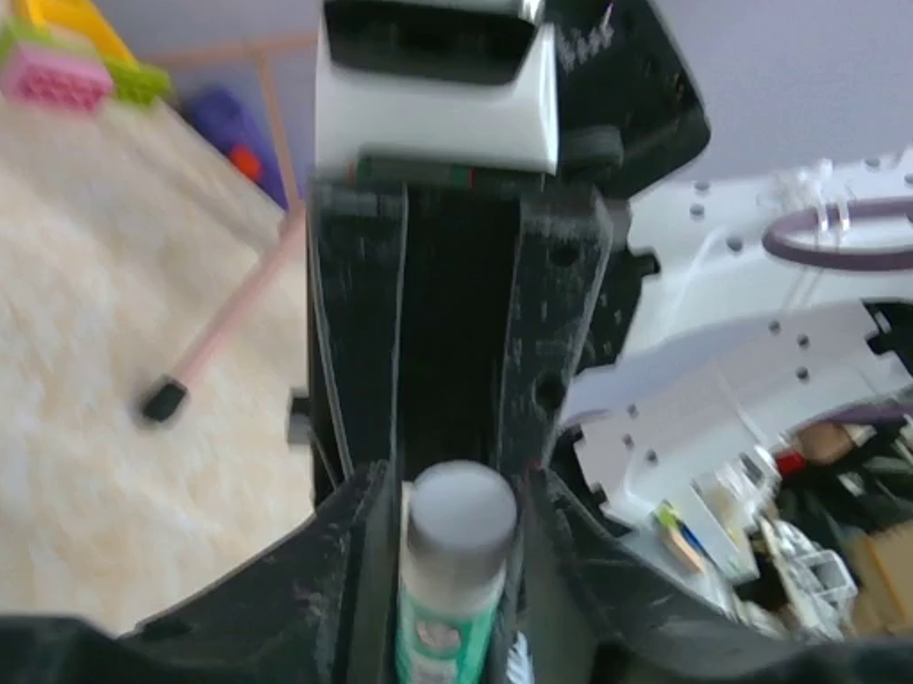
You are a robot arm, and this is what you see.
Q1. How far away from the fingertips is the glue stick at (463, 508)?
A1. 0.4 in

